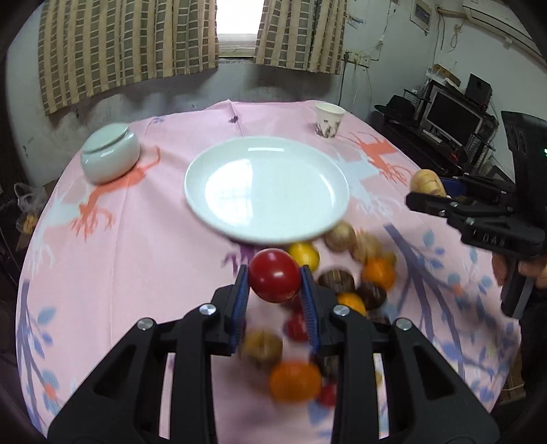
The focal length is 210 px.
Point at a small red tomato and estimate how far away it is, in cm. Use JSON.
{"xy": [274, 273], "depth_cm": 10.9}
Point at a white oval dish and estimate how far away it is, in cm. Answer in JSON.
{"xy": [265, 190], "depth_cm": 33.2}
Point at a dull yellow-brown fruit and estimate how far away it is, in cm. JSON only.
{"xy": [426, 182], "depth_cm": 14.9}
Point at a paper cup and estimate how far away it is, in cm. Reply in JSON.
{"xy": [329, 114], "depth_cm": 42.9}
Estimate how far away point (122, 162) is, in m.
0.314
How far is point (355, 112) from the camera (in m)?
1.208
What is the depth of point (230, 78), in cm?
85.4
